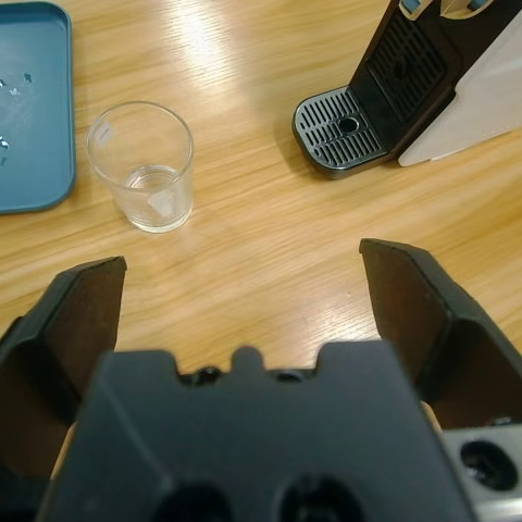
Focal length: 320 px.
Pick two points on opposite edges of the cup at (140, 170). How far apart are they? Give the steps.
Physical size: about 9.7 cm
Edge pixels: (140, 101), (140, 227)
Size in the image = 227 - 101 = 126 px
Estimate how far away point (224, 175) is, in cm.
31.7
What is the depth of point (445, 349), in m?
0.079
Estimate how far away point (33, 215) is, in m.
0.287
